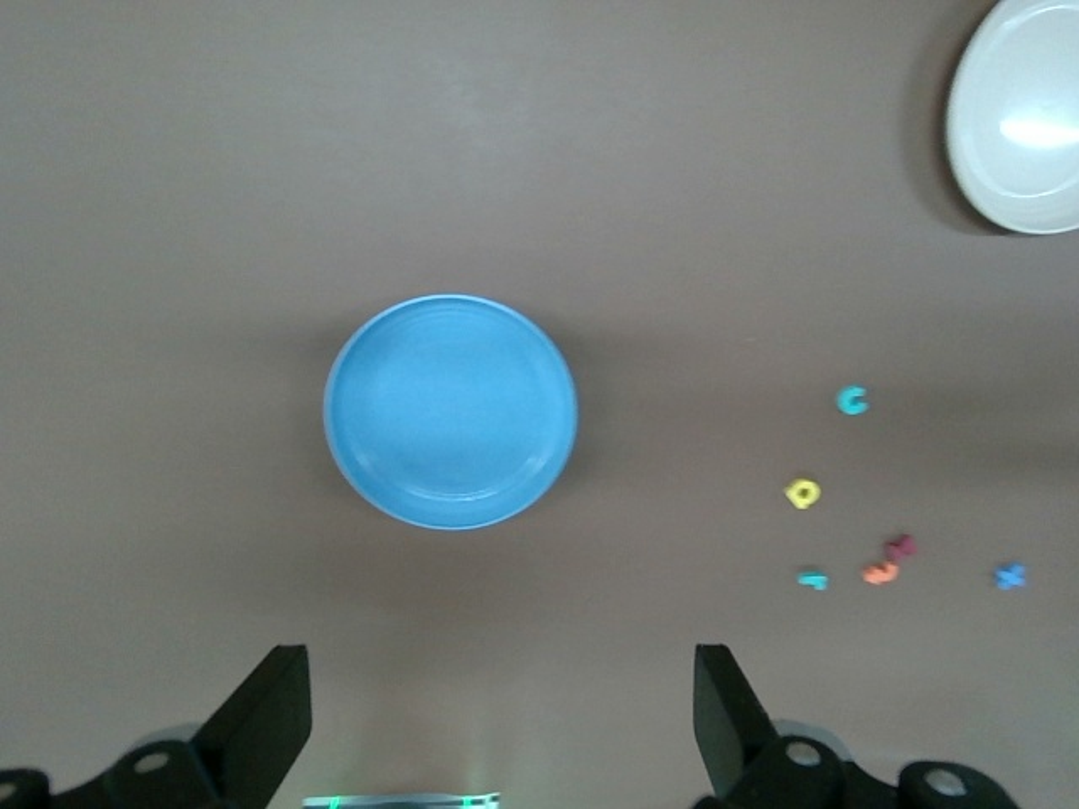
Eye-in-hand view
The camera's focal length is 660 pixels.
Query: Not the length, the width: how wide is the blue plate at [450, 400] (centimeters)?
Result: 19.8
